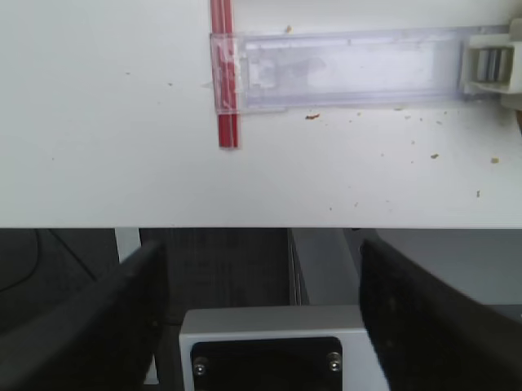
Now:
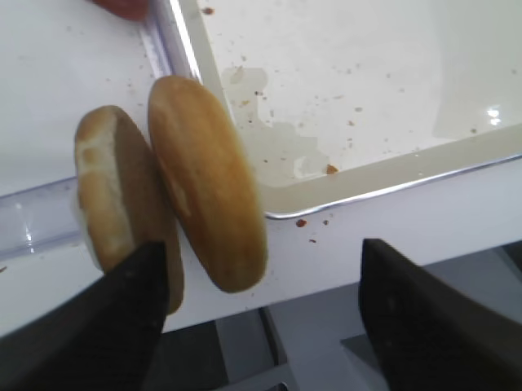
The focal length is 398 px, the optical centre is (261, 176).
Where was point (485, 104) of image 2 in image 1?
out of view
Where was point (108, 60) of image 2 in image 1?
out of view
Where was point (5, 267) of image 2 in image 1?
[319, 115]
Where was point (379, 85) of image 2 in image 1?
out of view
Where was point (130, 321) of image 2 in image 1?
on the gripper
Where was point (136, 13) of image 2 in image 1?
out of view
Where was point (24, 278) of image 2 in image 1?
[333, 132]
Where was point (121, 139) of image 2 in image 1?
out of view
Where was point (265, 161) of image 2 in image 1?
out of view
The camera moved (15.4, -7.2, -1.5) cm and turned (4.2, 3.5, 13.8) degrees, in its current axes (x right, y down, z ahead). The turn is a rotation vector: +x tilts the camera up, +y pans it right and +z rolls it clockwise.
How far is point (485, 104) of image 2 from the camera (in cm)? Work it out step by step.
In image 1: out of view, so can't triangulate
Estimated depth: about 22.2 cm
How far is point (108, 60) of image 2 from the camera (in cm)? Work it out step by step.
In image 1: out of view, so can't triangulate
Estimated depth: about 20.5 cm
